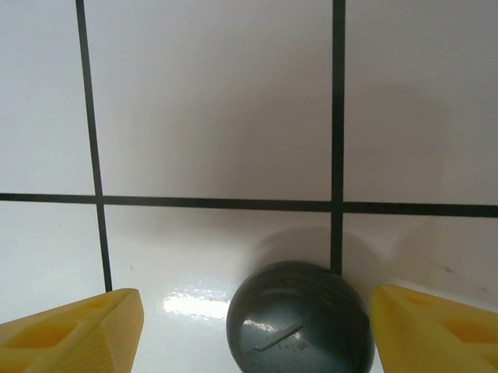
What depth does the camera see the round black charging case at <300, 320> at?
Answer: 9.7 cm
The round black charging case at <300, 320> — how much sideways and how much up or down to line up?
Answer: right by 1.4 cm; down by 0.8 cm
